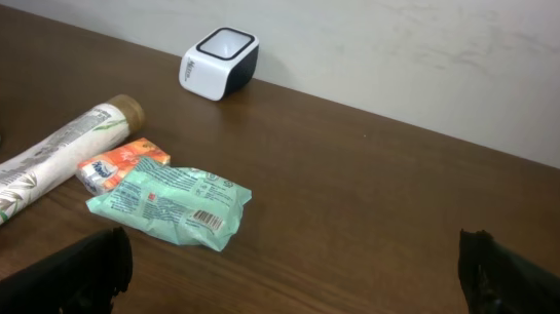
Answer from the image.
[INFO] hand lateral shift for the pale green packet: Left: 3.7in.
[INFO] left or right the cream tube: Left.
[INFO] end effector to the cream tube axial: 6.1in.
